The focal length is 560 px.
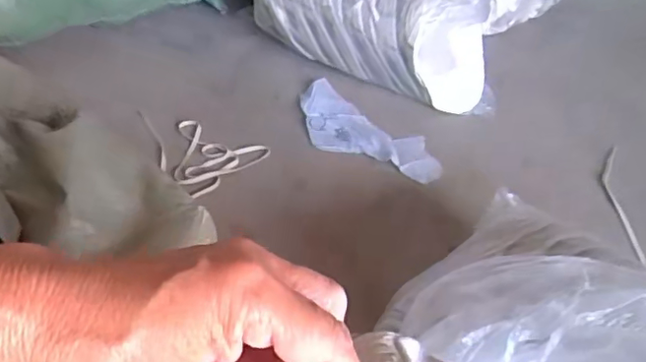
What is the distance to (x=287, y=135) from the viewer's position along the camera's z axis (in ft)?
3.218

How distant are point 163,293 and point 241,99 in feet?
2.834

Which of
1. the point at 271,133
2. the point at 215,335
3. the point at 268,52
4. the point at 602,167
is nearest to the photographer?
the point at 215,335

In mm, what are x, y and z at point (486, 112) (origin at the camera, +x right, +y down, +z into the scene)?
(288, -120, 991)

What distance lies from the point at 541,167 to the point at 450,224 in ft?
0.691

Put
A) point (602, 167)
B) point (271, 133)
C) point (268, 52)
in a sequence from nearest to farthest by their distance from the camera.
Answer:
point (602, 167)
point (271, 133)
point (268, 52)

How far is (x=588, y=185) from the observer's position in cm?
87.2

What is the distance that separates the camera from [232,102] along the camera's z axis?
3.360ft

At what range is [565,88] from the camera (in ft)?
3.787

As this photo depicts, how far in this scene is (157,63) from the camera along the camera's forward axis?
3.614 ft

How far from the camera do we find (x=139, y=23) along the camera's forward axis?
1130 millimetres

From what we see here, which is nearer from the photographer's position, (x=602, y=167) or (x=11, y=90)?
(x=11, y=90)

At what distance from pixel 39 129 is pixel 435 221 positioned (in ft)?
1.747

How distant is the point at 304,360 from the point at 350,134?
768 mm

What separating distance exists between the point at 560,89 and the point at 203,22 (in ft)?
2.446

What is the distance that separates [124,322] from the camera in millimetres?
182

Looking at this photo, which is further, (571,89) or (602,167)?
(571,89)

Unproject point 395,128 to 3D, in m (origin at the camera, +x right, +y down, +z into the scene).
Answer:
(0.134, -0.098, 1.050)

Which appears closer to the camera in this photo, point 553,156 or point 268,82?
point 553,156

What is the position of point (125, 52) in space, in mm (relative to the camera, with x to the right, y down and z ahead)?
(-385, -251, 1102)

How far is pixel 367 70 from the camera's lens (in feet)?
3.314

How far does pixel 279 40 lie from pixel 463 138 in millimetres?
396

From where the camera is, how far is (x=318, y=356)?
0.200 meters
